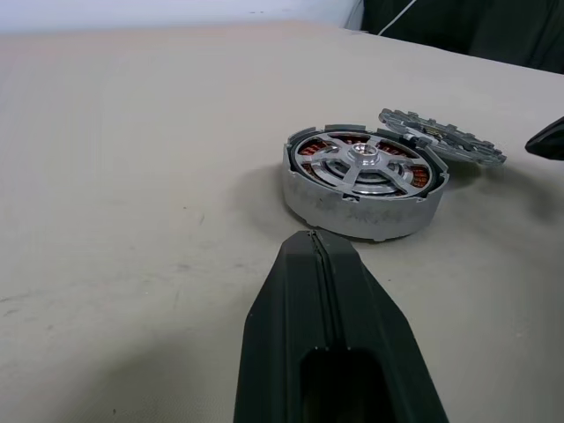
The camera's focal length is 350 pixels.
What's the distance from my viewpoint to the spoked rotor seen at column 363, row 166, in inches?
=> 7.4 in
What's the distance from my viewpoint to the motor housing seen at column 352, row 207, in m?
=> 0.164 m
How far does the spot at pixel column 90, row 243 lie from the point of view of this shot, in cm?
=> 16.2 cm
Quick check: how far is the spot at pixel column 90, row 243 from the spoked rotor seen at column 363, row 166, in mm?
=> 142 mm
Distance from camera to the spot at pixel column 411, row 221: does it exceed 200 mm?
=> no
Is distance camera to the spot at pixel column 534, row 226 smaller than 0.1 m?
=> no
